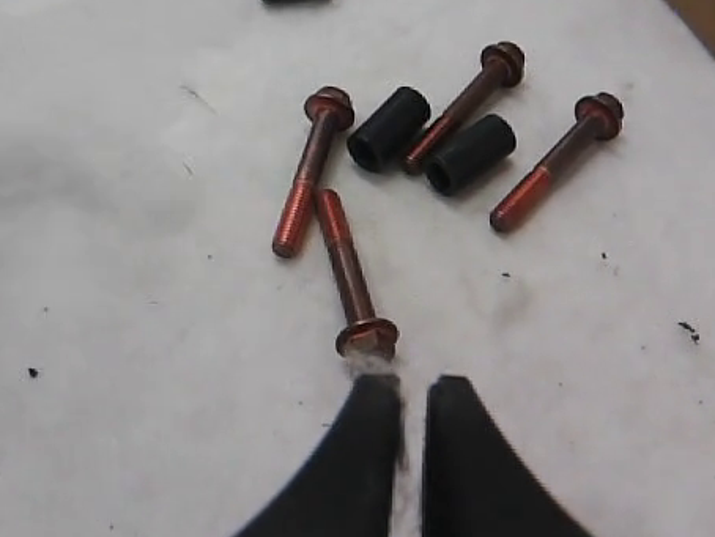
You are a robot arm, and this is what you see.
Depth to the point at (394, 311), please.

26.1 cm.

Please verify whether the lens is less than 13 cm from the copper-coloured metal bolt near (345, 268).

No.

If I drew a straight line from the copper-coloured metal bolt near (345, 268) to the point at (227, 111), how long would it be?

9.9 cm.

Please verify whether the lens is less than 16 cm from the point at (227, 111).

No.

